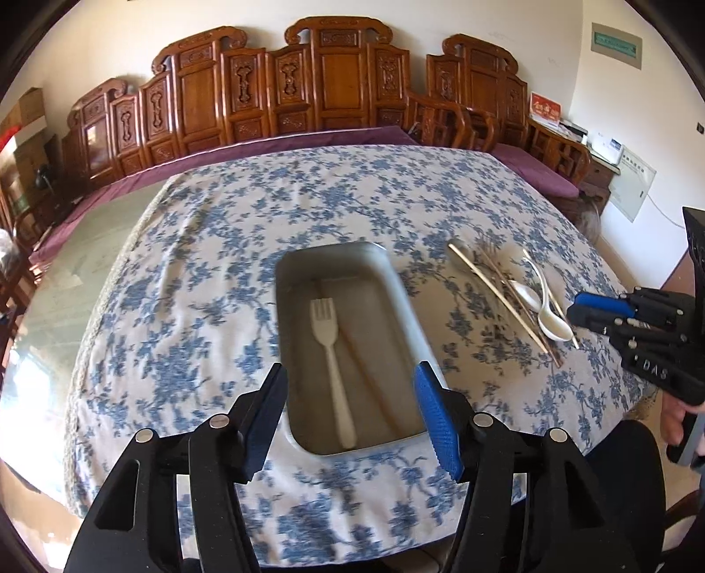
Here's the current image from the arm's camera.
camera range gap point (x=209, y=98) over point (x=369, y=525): 29.3 inches.
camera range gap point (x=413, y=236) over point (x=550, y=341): 4.7 inches.
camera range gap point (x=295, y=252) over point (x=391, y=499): 4.2 inches.
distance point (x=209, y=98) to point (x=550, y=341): 60.8 inches.
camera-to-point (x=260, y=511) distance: 6.6 inches.
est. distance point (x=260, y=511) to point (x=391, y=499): 4.4 inches.
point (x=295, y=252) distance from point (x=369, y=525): 10.9 inches.
